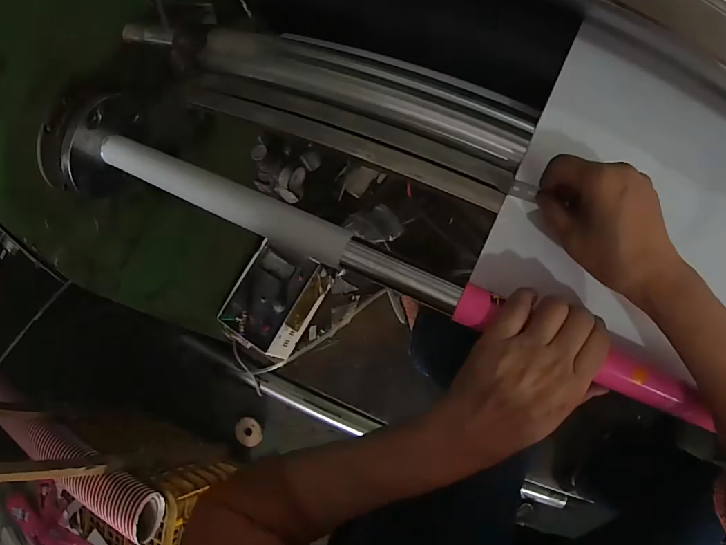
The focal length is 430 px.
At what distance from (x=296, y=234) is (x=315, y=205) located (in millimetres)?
719

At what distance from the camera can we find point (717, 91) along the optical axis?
0.941 feet

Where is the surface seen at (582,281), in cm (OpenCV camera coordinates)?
(16.8, 0.5, 29.5)

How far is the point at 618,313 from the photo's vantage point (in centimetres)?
28.2

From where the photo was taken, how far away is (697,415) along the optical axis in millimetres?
234

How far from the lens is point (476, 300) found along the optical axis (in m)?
0.273

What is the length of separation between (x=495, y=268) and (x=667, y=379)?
0.155m

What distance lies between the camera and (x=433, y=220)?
95.8cm

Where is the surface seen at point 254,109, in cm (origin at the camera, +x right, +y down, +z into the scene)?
(-11.2, -15.6, 38.4)

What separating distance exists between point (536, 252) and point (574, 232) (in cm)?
5.2

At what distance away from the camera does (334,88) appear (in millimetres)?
378

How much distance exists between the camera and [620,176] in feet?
0.745

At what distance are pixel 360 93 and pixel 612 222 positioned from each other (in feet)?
0.832

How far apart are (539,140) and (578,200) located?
0.095 meters

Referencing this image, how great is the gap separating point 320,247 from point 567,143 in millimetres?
220

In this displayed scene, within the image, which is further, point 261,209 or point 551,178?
point 261,209

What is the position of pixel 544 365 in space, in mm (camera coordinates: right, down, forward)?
(110, 57, 237)

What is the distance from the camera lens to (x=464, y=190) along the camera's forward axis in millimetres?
330

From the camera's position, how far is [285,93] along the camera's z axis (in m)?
0.382
